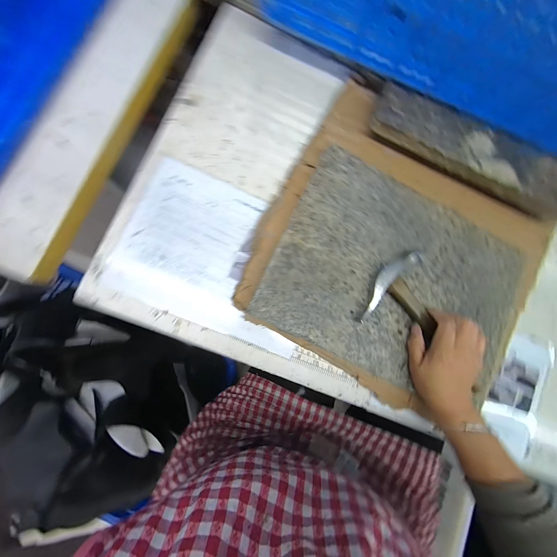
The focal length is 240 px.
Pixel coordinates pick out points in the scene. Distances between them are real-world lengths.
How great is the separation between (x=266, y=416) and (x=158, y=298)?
0.28m

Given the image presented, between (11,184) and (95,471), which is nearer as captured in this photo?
(11,184)

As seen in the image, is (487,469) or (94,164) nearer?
(487,469)

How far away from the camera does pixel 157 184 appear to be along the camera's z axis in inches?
13.98

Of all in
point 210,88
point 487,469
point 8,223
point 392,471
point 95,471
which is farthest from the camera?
point 95,471

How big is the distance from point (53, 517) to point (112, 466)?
0.11 metres

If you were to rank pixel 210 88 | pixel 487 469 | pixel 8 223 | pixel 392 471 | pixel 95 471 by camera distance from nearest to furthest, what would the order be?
1. pixel 487 469
2. pixel 8 223
3. pixel 210 88
4. pixel 392 471
5. pixel 95 471

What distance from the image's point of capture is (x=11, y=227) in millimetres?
333

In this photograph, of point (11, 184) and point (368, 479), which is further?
point (368, 479)

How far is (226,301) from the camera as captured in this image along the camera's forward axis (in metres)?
0.36

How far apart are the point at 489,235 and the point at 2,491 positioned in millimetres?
1013

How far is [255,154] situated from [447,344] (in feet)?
1.31

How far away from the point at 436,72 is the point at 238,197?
33.6 cm

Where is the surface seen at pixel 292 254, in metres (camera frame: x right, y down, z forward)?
(0.021, -0.036, 0.352)

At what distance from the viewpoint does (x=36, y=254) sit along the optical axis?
1.085ft

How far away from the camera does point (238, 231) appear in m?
0.37

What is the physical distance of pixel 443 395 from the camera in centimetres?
32.2

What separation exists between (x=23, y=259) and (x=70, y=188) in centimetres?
11.9

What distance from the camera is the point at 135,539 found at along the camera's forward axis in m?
0.17

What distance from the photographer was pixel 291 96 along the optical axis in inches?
15.92

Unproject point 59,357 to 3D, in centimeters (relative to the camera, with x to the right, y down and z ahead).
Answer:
(-52.7, 19.0, 57.1)

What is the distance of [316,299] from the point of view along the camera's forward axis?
13.95 inches

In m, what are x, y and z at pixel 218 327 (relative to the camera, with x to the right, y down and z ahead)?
(-0.090, 0.073, 0.357)
